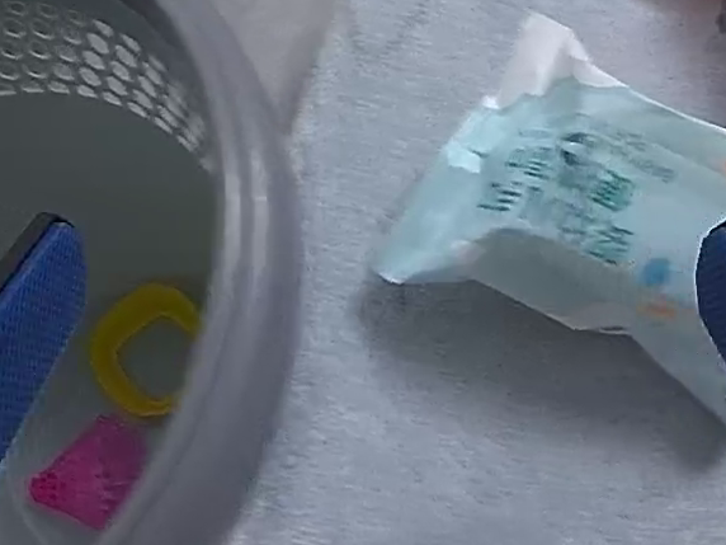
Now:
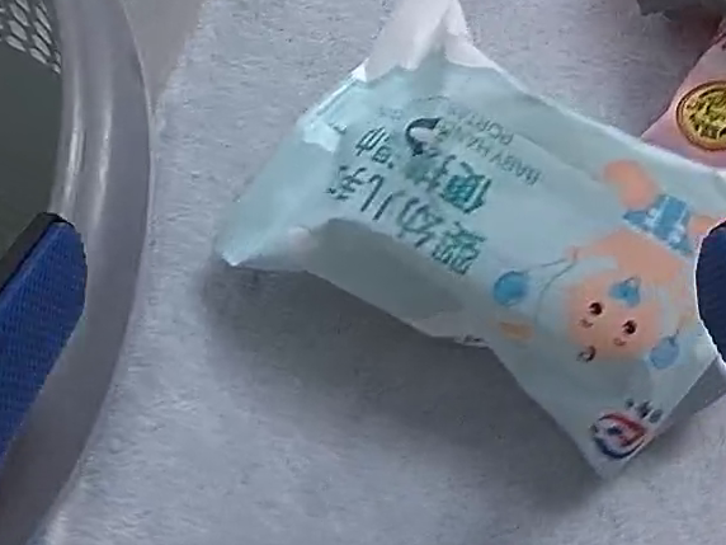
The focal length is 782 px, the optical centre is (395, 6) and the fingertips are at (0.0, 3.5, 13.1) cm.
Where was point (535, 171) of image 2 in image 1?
[669, 171]
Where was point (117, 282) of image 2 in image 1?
[278, 309]
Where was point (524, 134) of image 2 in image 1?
[657, 140]
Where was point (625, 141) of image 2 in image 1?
out of view
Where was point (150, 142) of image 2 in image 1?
[291, 180]
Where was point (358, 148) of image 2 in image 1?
[508, 166]
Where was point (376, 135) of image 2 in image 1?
[524, 153]
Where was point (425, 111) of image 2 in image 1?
[568, 128]
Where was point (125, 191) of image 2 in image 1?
[279, 224]
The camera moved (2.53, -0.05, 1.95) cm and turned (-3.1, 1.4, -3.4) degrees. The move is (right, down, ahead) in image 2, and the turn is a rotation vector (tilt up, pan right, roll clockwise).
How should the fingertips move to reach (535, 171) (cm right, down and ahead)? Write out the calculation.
Match in image 1: (669, 171)
Lens distortion: too large to triangulate
Depth ~ 13.2 cm
Right of the camera = (x - centre x) * depth / focal length = (535 - 395) * 13.2 / 782 = 2.4 cm
Down from the camera = (y - centre y) * depth / focal length = (171 - 6) * 13.2 / 782 = 2.8 cm
From the fingertips = (right, down, depth) - fingertips = (2.4, 2.8, 13.2) - (0.0, 3.5, 13.1) = (2.4, -0.7, 0.1) cm
Between the fingers? maybe
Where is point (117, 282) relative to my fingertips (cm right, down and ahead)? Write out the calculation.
Match in image 1: (278, 309)
Lens distortion: too large to triangulate
Depth ~ 14.8 cm
Right of the camera ~ -5.8 cm
Down from the camera ~ 5.7 cm
From the fingertips = (right, down, depth) - fingertips = (-5.8, 5.7, 14.8) - (0.0, 3.5, 13.1) = (-5.8, 2.2, 1.7) cm
Between the fingers? no
